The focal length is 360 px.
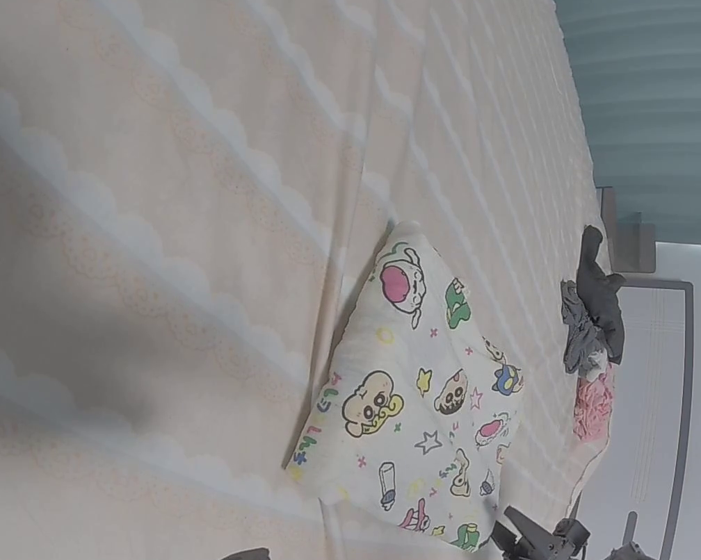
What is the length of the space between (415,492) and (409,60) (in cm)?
37.9

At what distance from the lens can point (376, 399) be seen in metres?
0.222

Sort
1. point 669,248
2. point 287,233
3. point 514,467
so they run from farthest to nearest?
point 669,248
point 514,467
point 287,233

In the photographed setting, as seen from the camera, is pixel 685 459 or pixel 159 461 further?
pixel 685 459

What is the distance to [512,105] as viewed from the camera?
1.762 ft

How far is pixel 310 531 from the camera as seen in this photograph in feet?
0.684

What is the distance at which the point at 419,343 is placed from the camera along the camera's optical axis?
251mm

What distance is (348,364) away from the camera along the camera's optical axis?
217 mm

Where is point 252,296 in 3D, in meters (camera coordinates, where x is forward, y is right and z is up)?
(0.206, -0.055, -0.008)

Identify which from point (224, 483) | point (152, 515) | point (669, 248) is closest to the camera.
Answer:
point (152, 515)

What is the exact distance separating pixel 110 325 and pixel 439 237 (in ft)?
0.937

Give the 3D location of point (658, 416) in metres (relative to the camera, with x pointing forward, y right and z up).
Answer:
(1.070, 1.277, -0.508)

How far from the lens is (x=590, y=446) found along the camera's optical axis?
95.0cm

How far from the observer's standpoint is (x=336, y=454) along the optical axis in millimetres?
201

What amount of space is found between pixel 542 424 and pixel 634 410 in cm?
95.3

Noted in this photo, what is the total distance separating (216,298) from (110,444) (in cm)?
8.6

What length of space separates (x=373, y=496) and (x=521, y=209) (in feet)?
1.630

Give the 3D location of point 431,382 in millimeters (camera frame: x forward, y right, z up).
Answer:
(264, 61, -78)

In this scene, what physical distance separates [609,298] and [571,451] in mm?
502

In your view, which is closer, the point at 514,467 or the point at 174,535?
the point at 174,535

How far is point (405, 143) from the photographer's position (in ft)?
1.033

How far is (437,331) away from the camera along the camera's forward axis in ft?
0.875

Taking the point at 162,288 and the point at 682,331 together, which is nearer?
the point at 162,288
